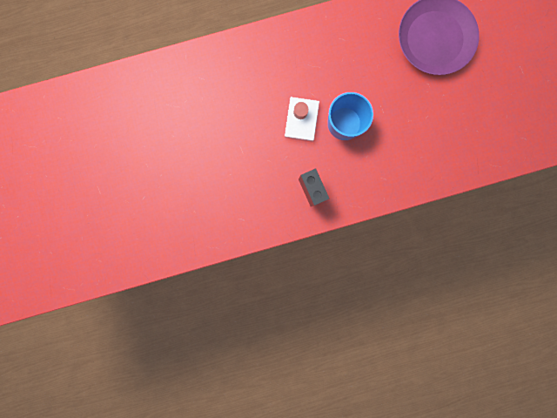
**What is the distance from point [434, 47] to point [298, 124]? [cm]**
36

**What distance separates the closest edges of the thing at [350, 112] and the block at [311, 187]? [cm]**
9

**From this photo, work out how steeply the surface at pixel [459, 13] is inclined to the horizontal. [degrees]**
33

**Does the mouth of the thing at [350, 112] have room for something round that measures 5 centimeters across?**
Yes.

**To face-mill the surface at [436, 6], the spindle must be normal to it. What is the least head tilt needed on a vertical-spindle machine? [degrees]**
30

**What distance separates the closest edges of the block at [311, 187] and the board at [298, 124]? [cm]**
7

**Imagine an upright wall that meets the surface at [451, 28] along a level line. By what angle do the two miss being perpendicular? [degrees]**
0

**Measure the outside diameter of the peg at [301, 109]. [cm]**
3

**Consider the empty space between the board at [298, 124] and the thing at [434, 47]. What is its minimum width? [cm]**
21

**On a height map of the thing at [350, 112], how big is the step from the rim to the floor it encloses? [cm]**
7

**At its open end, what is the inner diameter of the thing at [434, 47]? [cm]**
17

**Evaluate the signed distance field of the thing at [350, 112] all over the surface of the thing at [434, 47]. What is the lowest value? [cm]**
15

